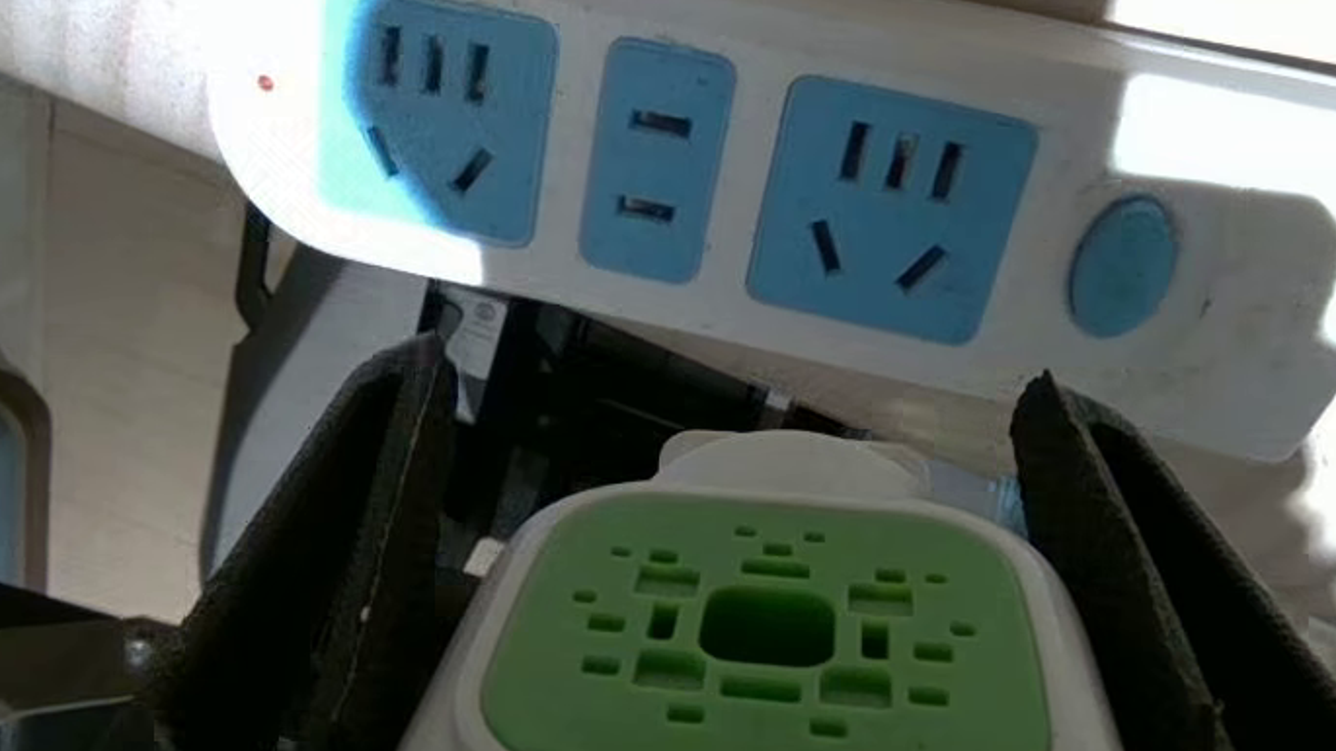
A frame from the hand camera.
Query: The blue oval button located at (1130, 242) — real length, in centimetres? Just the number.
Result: 2.2
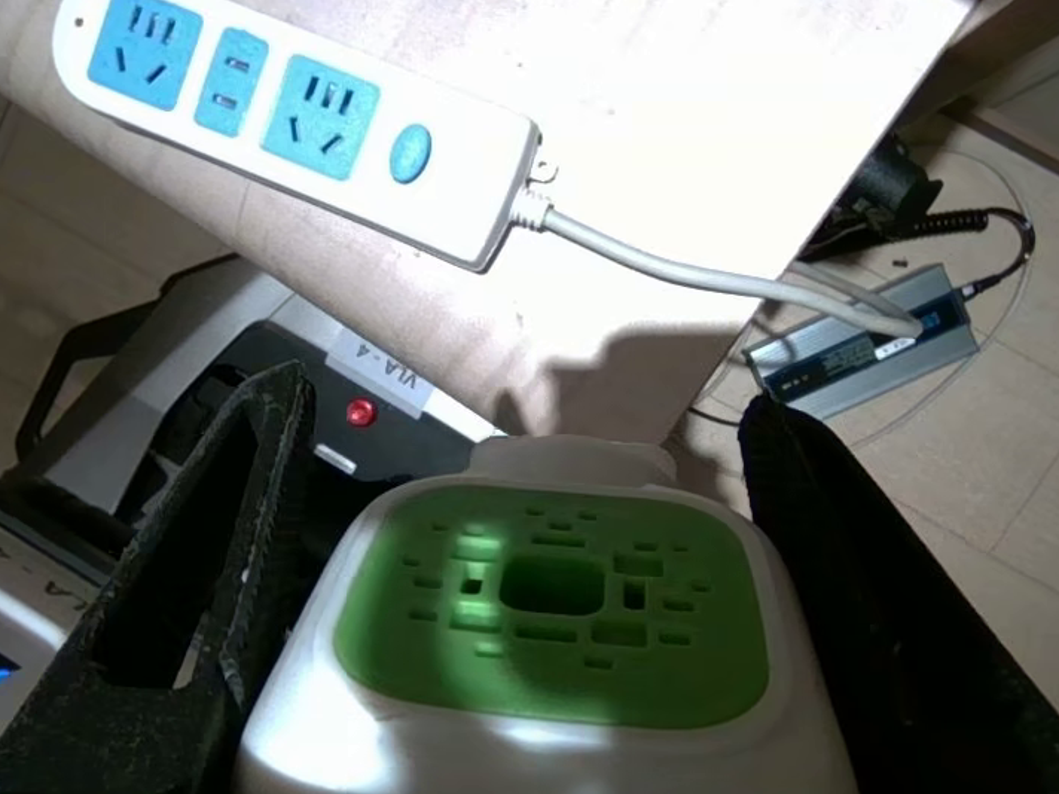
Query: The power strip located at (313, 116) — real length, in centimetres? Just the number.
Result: 18.3
